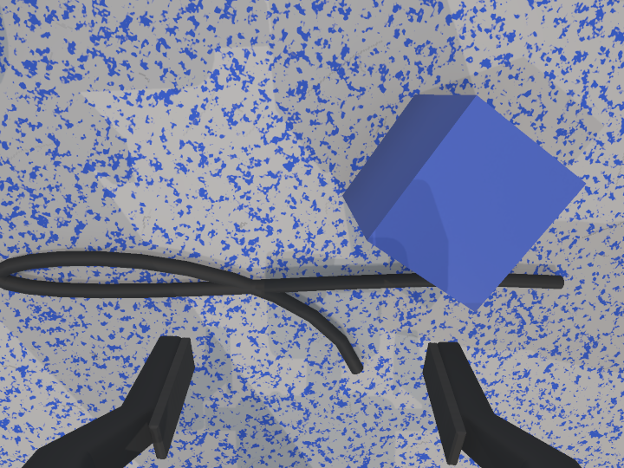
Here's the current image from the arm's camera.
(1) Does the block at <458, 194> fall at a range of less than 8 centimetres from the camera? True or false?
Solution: False.
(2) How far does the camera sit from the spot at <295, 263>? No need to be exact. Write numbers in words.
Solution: Eighteen centimetres.
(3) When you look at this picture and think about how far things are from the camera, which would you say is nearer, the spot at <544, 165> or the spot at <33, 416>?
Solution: The spot at <544, 165>.
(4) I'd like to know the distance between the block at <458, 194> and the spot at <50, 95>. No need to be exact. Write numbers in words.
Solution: Fourteen centimetres.
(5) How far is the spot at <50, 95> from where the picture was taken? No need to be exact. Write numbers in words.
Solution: Fifteen centimetres.
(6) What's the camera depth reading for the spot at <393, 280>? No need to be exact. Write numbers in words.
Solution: Eighteen centimetres.
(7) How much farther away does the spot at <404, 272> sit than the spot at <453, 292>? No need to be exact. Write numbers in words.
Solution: Six centimetres.
